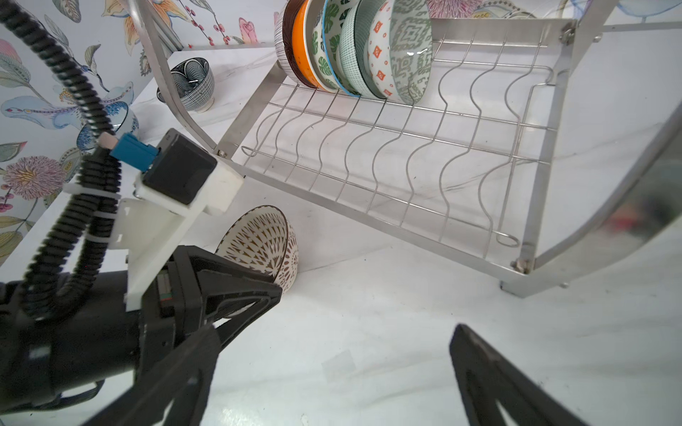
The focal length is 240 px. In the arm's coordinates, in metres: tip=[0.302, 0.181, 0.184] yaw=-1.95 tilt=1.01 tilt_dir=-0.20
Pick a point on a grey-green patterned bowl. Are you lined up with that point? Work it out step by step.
Grey-green patterned bowl: pixel (356, 30)
Going straight down, the gripper lands at: (374, 342)
Offset right in the image ≈ 0.020 m (measured in the arm's xy plane; from this camera angle, the point appears left of the landing spot)
Offset up in the image ≈ 0.280 m
Image right, in the arm's axes = (cos(yaw), sin(yaw)) = (cos(-1.95), sin(-1.95)) = (-0.370, -0.929)
Image up, in the arm's axes = (-sin(yaw), cos(yaw)) = (0.929, -0.370)
Move = offset right * image right + offset up * image up = 0.020 * (-0.370, -0.929) + 0.280 * (0.929, -0.370) = (0.253, -0.122) m
New position = tip + move = (0.302, 0.181) + (0.253, -0.122) = (0.555, 0.059) m
Length of the move = sqrt(0.253^2 + (-0.122)^2) = 0.281 m
Lined up (within 0.02 m)? 0.281 >= 0.02, so no
